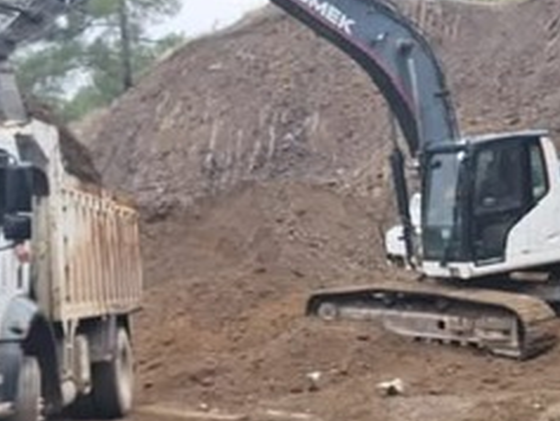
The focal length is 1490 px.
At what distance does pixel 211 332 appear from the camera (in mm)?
20911

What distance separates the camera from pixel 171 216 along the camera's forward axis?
2905cm

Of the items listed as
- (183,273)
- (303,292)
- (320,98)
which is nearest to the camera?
(303,292)

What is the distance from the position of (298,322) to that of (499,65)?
1339 centimetres

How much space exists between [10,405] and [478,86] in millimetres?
21555

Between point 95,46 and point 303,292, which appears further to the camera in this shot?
point 95,46

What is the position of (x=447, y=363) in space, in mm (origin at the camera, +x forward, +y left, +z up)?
(16531, -1867, -1697)

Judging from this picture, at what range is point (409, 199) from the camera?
1920 centimetres

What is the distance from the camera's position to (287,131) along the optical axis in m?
33.2

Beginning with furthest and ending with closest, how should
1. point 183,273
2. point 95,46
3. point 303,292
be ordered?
1. point 95,46
2. point 183,273
3. point 303,292

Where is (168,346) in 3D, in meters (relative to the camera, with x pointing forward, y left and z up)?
(20.71, 1.55, -1.89)

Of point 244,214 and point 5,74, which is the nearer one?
point 5,74

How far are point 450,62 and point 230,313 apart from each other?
41.0 ft

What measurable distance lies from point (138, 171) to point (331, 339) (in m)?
17.0

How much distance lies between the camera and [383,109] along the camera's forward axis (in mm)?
32731

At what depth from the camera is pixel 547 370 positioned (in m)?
15.5

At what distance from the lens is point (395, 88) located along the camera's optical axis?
1859cm

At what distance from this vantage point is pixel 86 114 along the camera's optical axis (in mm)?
42019

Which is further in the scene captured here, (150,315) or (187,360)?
(150,315)

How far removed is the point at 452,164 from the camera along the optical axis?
1767 cm

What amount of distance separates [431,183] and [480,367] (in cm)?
277

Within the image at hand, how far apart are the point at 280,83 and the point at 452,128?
16255 mm

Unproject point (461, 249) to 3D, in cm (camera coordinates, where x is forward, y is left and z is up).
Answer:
(1749, -214, -46)
